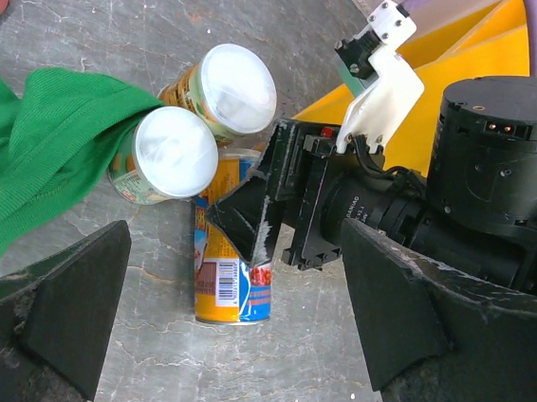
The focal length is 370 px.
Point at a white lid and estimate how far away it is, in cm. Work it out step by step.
Position in the image: (236, 82)
Opposite edges: (226, 44), (250, 132)
Span in pixels = sqrt((250 - 226)^2 + (132 - 44)^2) = 91 px
Real span: about 7.3 cm
Distance = focal length * real span / span in pixels = 370 * 7.3 / 91 = 29.7 cm
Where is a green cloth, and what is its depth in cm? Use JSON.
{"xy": [15, 161], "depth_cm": 23.5}
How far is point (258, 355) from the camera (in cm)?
36.6
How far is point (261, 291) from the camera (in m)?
0.29
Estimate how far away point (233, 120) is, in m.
0.29
